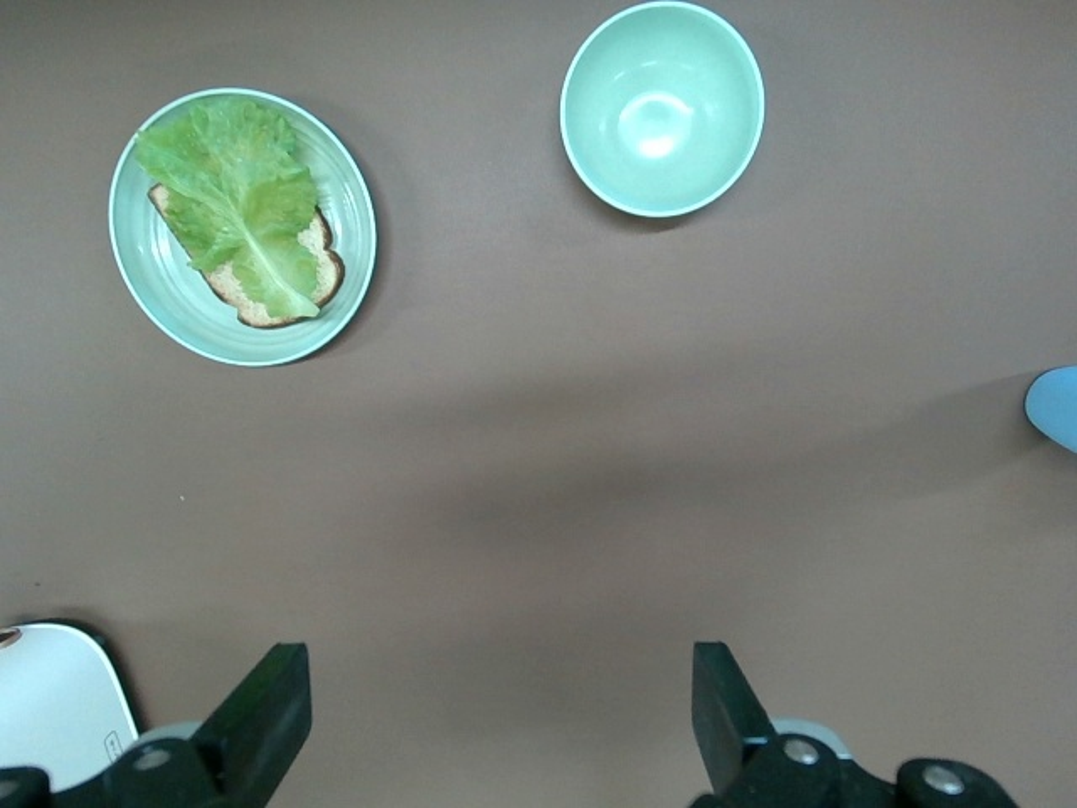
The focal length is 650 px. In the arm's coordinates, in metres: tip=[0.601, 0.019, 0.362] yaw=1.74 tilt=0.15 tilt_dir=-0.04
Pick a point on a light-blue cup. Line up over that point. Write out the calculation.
Light-blue cup: pixel (663, 85)
Where the gripper would land: (544, 383)
Error right in the image ≈ 0.090 m
Error up in the image ≈ 0.217 m
Image right, in the arm's axes = (cos(yaw), sin(yaw)) = (cos(1.74), sin(1.74)) = (-0.168, 0.986)
Image up, in the arm's axes = (-sin(yaw), cos(yaw)) = (-0.986, -0.168)
Move = error right × image right + error up × image up = 0.090 × (-0.168, 0.986) + 0.217 × (-0.986, -0.168) = (-0.229, 0.052) m
Target = tip + move = (0.601, 0.019) + (-0.229, 0.052) = (0.372, 0.071) m
Distance to move = √((-0.229)² + 0.052²) = 0.235 m
Lined up to begin with (within 0.02 m)? 0.235 ≥ 0.02, so no
